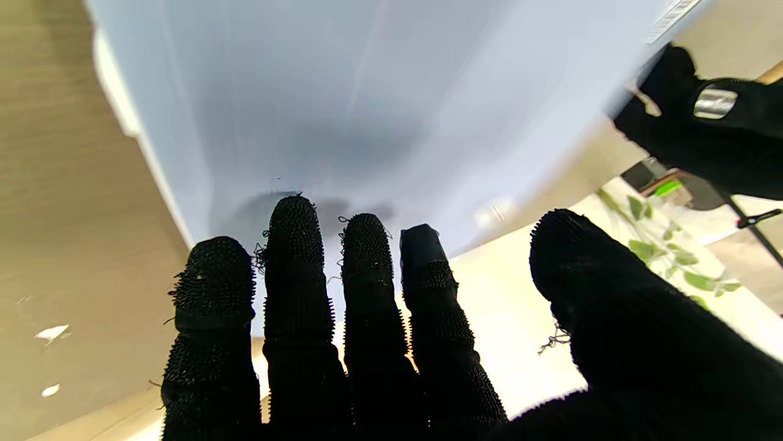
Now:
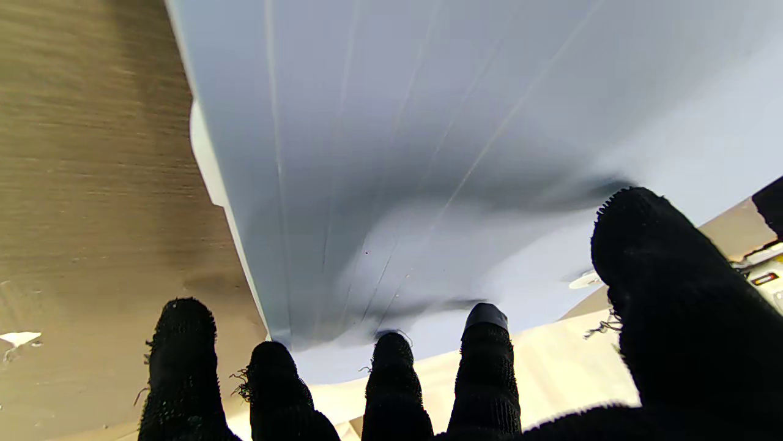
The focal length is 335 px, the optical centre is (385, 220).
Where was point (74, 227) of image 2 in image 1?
[63, 253]
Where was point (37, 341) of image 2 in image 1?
[67, 331]
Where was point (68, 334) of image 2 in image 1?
[87, 323]
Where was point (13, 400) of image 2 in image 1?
[66, 379]
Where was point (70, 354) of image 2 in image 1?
[95, 336]
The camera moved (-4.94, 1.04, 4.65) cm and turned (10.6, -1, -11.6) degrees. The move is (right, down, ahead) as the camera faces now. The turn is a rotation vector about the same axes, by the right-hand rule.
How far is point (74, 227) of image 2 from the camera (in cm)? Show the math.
In image 1: (63, 253)
Lens distortion: small
Without the rotation = (63, 253) rotated by (-10.6, 1, 11.6) degrees = (62, 250)
Parallax in y = 250 - 227 = 23 px
Pixels from centre = 250 - 220 = 30 px
Depth = (focal length * move down - pixels from centre * move ahead) / parallax = (335 * 1.04 - 30 * 4.65) / 23 = (348.4 - 139.5) / 23 = 208.9 / 23 = 9.1 cm
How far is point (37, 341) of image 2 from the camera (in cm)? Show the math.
In image 1: (67, 331)
Lens distortion: too large to triangulate
Depth by eye ~ 14.5 cm
